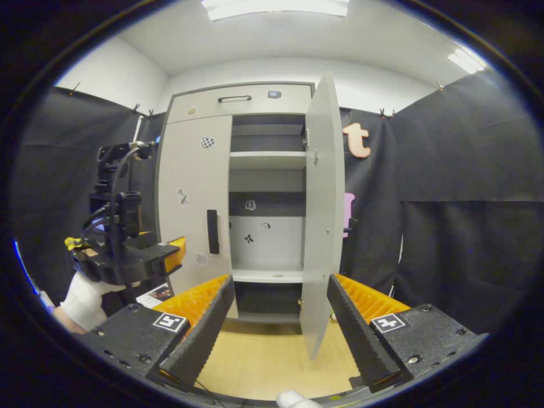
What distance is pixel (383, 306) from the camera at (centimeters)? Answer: ~8.0 cm.
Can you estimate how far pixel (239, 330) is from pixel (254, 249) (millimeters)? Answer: ~474 mm.
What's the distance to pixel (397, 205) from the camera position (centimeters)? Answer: ~101.0 cm.
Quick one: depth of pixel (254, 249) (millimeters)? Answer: ~868 mm.
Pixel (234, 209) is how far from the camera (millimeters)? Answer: ~869 mm.
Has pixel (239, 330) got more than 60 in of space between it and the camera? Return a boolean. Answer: False
